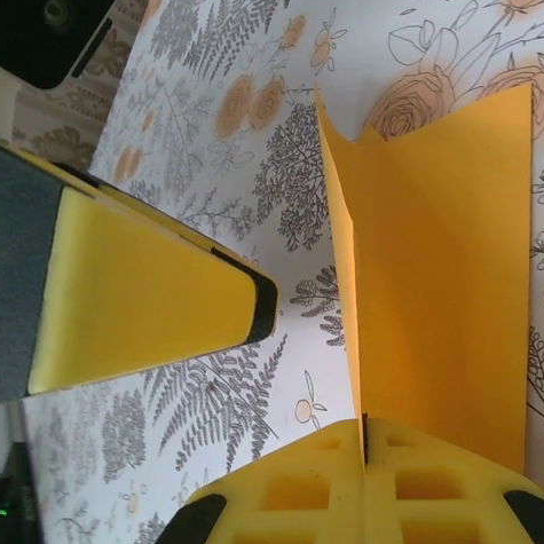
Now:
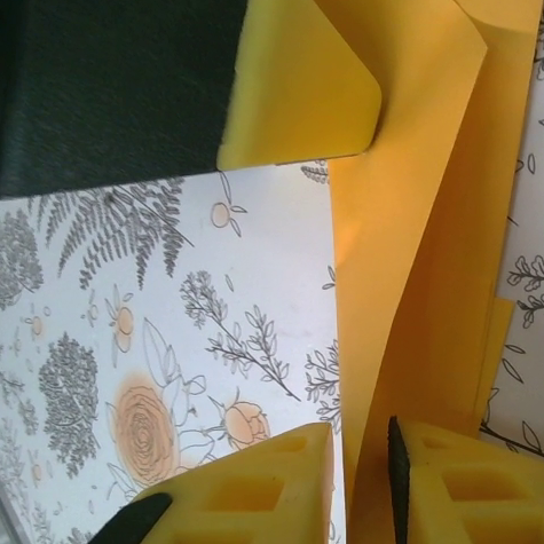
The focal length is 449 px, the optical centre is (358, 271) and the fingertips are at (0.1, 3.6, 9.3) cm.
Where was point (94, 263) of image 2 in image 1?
[190, 446]
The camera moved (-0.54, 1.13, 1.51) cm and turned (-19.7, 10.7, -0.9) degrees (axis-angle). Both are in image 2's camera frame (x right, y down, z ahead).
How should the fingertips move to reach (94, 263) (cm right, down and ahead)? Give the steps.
In image 1: (190, 446)
Lens distortion: small
With the camera's turn undone = (190, 446) rotated by (19.7, -10.7, 0.9) degrees = (100, 288)
Shift in y = 288 - 263 = 25 px
Pixels from centre = 288 - 271 = 17 px
Depth = (focal length × move down - pixels from centre × move ahead) / shift = (449 × 1.13 - 17 × 1.51) / 25 = (507.37 - 25.67) / 25 = 481.7 / 25 = 19.3 cm
Right of the camera = (x - centre x) × depth / focal length = (94 - 358) × 19.3 / 449 = -11.3 cm
Down from the camera = (y - centre y) × depth / focal length = (263 - 271) × 19.3 / 449 = -0.3 cm
Offset = (right, down, depth) - fingertips = (-11.3, -0.3, 19.3) - (0.1, 3.6, 9.3) = (-11.4, -3.9, 10.0) cm
Between the fingers? no
